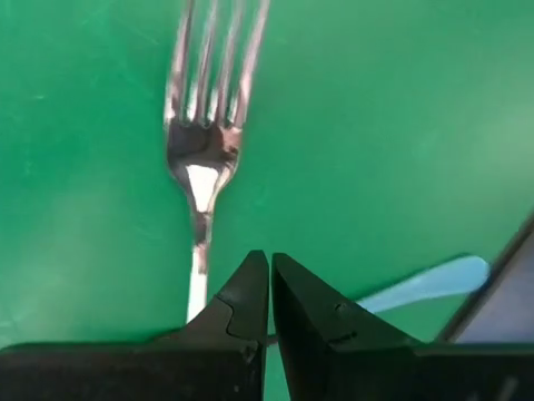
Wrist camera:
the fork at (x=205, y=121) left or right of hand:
Left
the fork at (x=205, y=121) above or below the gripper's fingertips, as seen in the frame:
Above
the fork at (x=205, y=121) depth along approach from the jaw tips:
2.6 centimeters
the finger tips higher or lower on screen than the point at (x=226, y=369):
Higher
